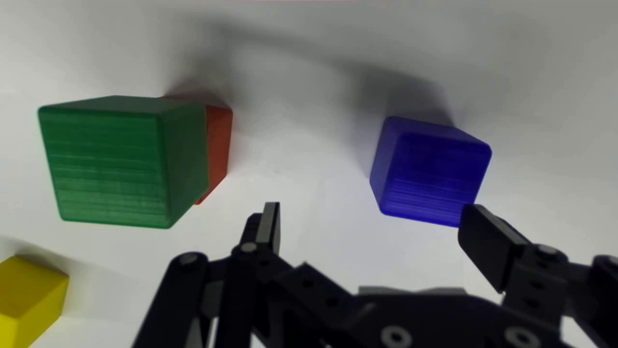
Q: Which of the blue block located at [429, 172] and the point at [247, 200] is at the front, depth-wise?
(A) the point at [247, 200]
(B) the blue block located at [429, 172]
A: (B)
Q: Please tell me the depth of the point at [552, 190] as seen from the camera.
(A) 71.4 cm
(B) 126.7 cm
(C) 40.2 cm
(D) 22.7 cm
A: (D)
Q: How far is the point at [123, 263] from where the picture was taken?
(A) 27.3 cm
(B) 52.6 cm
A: (A)
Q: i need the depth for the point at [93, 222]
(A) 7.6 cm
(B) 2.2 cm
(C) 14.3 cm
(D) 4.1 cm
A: (C)
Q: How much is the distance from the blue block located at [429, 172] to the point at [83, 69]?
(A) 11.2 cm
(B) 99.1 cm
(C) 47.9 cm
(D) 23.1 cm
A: (D)
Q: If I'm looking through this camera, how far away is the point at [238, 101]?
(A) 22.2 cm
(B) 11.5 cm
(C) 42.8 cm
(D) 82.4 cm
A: (A)
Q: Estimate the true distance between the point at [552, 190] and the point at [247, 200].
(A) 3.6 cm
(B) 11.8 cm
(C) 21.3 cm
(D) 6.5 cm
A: (C)
